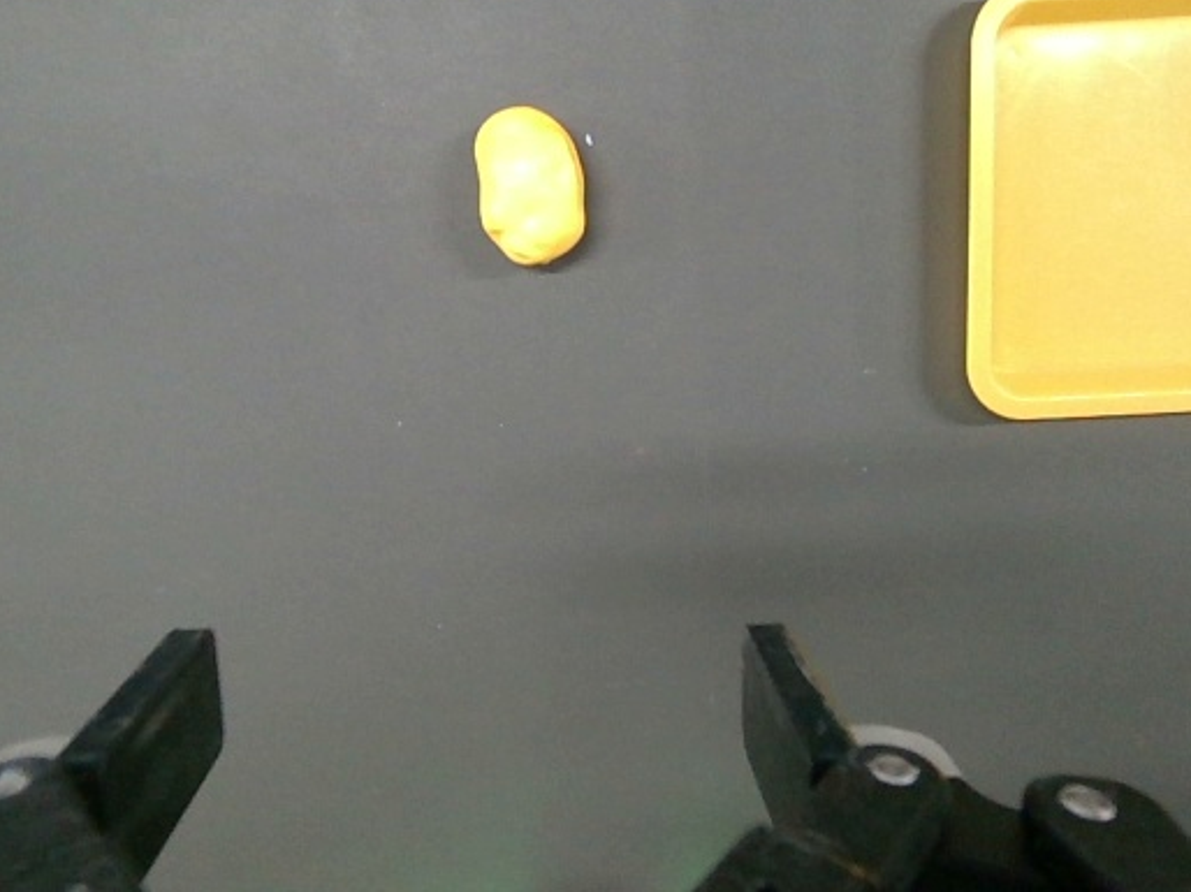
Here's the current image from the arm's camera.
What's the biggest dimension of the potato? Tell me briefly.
Best guess, 0.097 m.
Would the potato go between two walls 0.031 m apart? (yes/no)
No.
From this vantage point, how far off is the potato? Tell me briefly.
Roughly 0.521 m.
